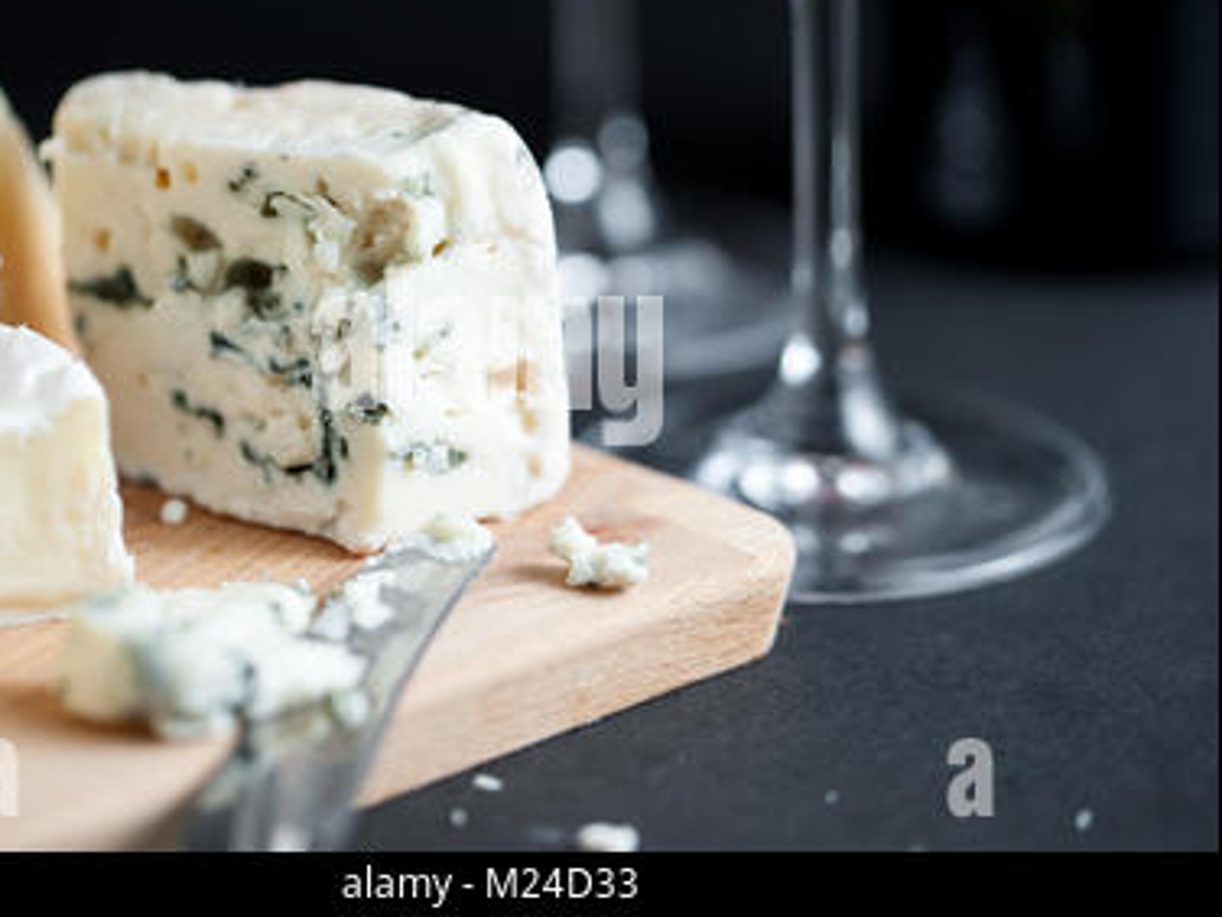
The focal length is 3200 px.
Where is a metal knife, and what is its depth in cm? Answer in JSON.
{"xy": [320, 743], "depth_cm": 48.6}
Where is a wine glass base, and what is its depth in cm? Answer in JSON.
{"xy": [937, 521], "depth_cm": 62.0}
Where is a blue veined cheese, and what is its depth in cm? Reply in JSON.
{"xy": [313, 297], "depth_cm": 56.1}
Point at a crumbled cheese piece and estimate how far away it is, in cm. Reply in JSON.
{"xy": [199, 658], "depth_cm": 48.9}
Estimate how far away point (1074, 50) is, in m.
0.75
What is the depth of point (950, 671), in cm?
55.2
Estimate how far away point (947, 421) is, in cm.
68.5
